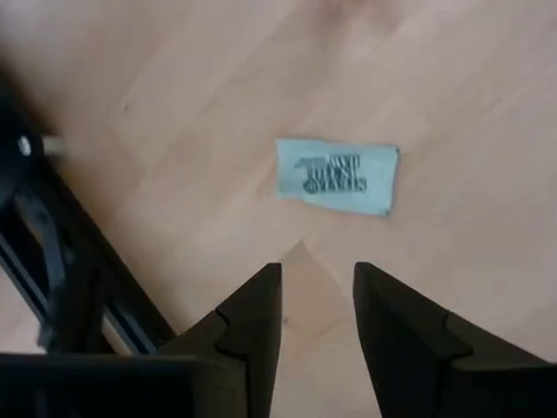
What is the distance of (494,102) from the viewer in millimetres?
184

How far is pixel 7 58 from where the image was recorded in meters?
0.24

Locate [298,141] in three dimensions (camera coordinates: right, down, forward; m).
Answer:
(0.011, -0.037, 0.207)

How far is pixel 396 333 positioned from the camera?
0.07 meters

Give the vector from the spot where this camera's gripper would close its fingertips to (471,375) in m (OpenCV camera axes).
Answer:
(0.018, 0.002, -0.060)

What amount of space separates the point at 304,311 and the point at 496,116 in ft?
0.47

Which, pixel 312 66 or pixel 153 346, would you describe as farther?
pixel 153 346

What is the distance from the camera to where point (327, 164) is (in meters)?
0.20

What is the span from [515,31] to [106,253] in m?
0.26

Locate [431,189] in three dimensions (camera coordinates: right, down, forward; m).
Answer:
(0.078, -0.010, 0.194)

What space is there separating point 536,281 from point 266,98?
0.17 meters

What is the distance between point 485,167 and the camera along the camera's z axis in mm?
188

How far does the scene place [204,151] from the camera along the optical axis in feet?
0.72

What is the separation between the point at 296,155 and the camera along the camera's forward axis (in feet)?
0.68

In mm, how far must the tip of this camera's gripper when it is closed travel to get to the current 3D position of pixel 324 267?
103

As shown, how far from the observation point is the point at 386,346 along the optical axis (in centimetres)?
7.7

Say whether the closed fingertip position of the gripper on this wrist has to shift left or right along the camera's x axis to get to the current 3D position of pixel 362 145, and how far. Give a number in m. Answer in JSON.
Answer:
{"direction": "right", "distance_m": 0.036}

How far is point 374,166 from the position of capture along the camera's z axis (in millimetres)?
199

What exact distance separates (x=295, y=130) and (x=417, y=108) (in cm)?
6.4

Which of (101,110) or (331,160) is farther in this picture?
(101,110)

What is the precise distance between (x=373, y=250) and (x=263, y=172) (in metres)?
0.07

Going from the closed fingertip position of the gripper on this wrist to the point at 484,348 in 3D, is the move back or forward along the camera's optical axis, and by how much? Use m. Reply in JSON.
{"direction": "back", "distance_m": 0.051}

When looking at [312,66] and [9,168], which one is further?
[9,168]

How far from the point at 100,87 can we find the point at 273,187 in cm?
12.7

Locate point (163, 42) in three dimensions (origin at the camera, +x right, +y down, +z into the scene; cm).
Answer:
(-6.8, -9.8, 21.9)
